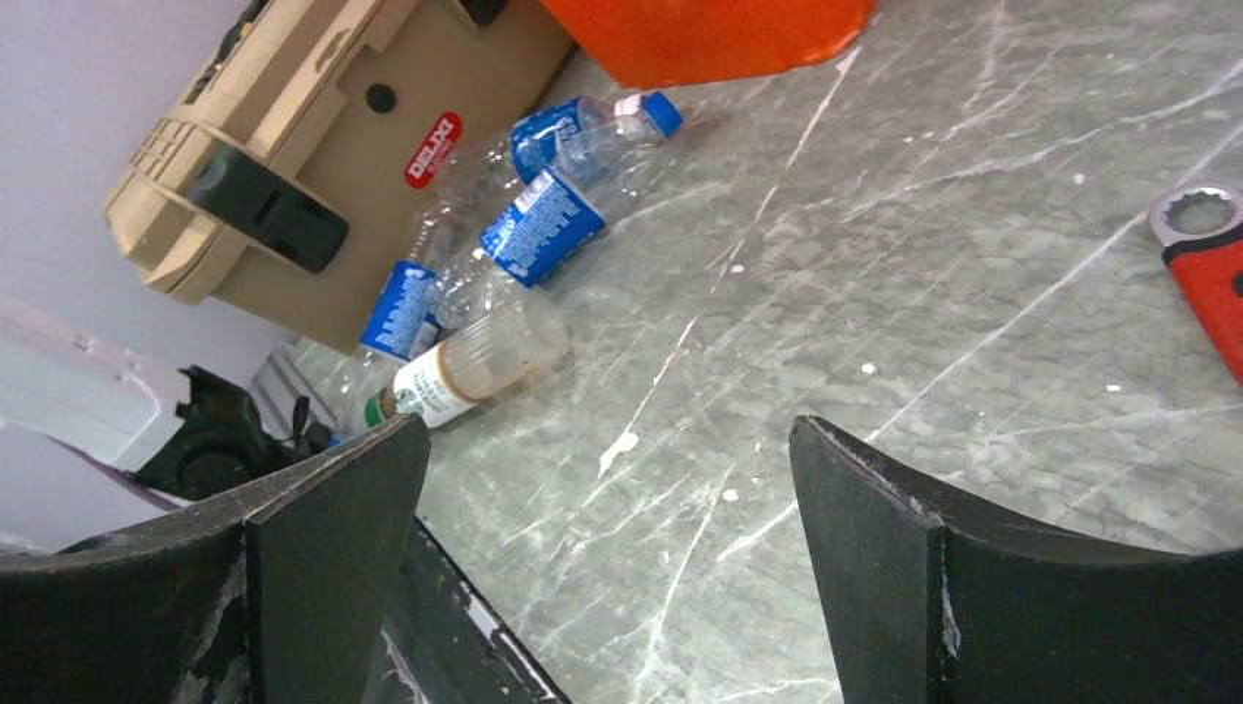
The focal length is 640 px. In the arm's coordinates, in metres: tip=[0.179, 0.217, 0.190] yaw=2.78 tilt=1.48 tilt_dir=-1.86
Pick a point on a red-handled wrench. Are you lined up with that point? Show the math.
Red-handled wrench: pixel (1198, 211)
Going straight down, the gripper lands at: (861, 584)
Gap right in the image ≈ 0.166 m
Gap up in the image ≈ 0.125 m
Image right, in the arm's axes = (cos(yaw), sin(yaw)) = (cos(2.78), sin(2.78)) = (-0.935, 0.354)
Image up, in the arm's axes = (-sin(yaw), cos(yaw)) = (-0.354, -0.935)
Move = gap right · image right + gap up · image up = 0.166 · (-0.935, 0.354) + 0.125 · (-0.354, -0.935) = (-0.199, -0.058) m
Goal = tip + move = (0.179, 0.217) + (-0.199, -0.058) = (-0.020, 0.159) m
Distance to move = √((-0.199)² + (-0.058)²) = 0.207 m
Lined up (within 0.02 m)? 0.207 ≥ 0.02, so no
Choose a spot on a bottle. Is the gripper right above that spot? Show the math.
Bottle: pixel (576, 198)
Going straight down, the gripper lands at: (861, 584)
Gap right in the image ≈ -0.137 m
Gap up in the image ≈ 0.275 m
Image right, in the arm's axes = (cos(yaw), sin(yaw)) = (cos(2.78), sin(2.78)) = (-0.935, 0.354)
Image up, in the arm's axes = (-sin(yaw), cos(yaw)) = (-0.354, -0.935)
Move = gap right · image right + gap up · image up = -0.137 · (-0.935, 0.354) + 0.275 · (-0.354, -0.935) = (0.031, -0.306) m
Goal = tip + move = (0.179, 0.217) + (0.031, -0.306) = (0.210, -0.089) m
Distance to move = √(0.031² + (-0.306)²) = 0.308 m
Lined up (within 0.02 m)? 0.308 ≥ 0.02, so no
